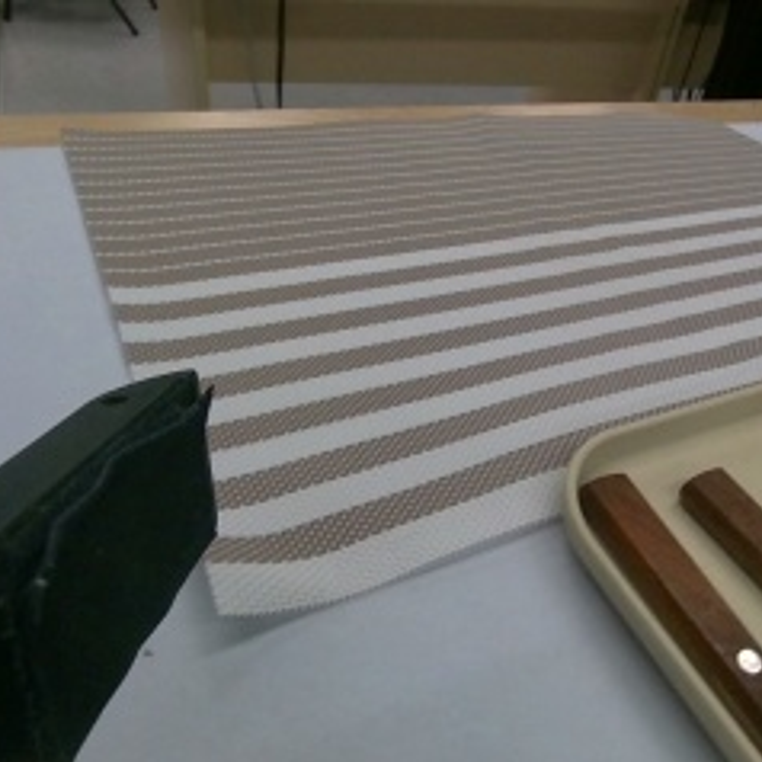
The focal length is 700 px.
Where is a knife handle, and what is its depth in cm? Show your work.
Pixel: (696, 603)
Edge pixels: (683, 652), (732, 615)
Size in the image = √((732 − 683)² + (652 − 615)²) = 61 px
True size ≈ 1.5 cm
Distance from the camera = focal length × true size / size in the image = 700 × 1.5 / 61 = 17.2 cm
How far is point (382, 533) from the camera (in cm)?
18.4
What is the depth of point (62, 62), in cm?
231.8
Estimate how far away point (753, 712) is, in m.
0.152
